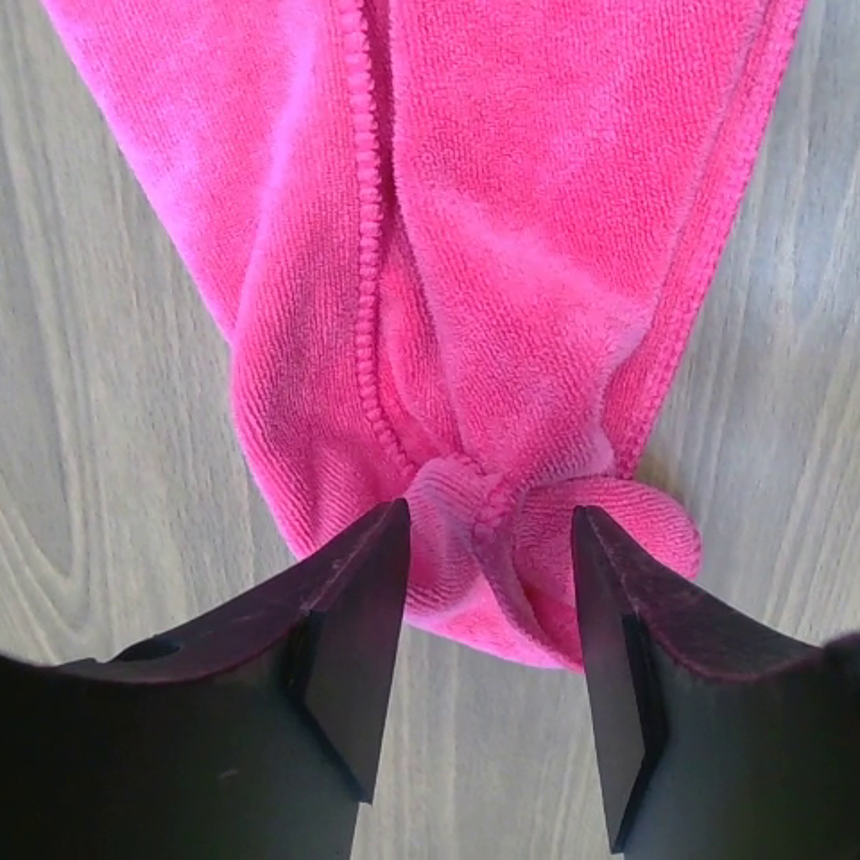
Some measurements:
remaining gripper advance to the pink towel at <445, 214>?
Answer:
54 mm
